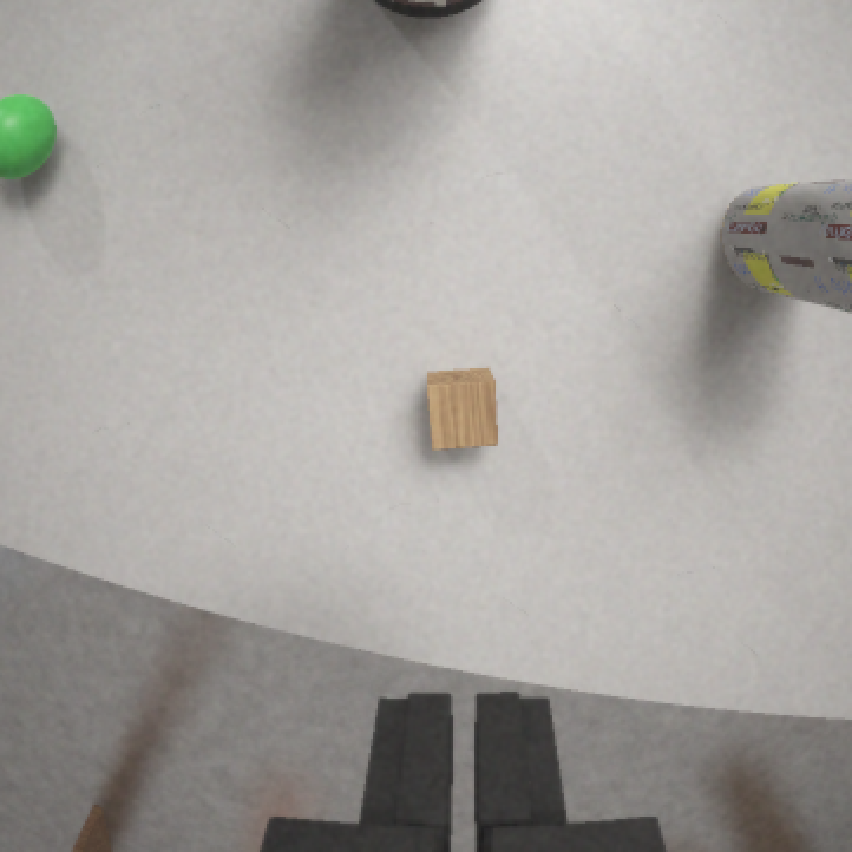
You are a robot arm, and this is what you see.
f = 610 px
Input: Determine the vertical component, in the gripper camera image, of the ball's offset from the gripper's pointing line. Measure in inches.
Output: Up by 5.5 inches
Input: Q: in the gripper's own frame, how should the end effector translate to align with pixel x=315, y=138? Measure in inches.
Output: Left by 2.6 inches, up by 4.8 inches
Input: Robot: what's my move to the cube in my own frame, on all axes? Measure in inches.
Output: Left by 0.0 inches, up by 0.0 inches, forward by 7.0 inches
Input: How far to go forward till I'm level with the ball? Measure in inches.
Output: About 6.4 inches
